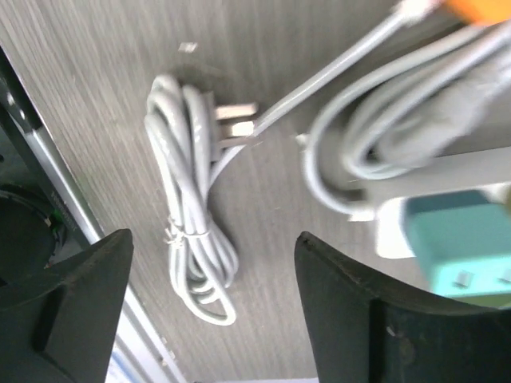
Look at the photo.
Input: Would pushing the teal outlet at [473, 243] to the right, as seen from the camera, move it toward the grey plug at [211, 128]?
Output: no
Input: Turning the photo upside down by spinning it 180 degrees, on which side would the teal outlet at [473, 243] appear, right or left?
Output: left
